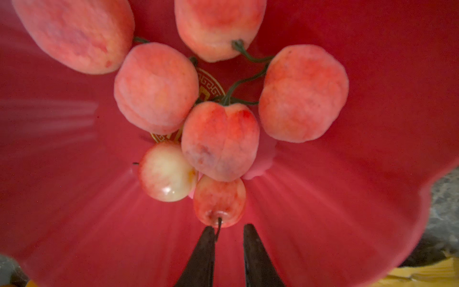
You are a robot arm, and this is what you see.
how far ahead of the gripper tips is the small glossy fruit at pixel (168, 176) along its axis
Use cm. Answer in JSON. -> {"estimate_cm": 1.0}
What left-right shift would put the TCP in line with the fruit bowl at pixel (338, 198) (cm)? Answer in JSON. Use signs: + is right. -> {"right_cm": 6.1}
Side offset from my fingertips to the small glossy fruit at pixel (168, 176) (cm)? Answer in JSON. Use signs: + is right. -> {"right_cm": -3.4}
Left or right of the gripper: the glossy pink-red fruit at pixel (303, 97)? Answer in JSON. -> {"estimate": "right"}
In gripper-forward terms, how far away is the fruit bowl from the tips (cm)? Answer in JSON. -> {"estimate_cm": 0.6}
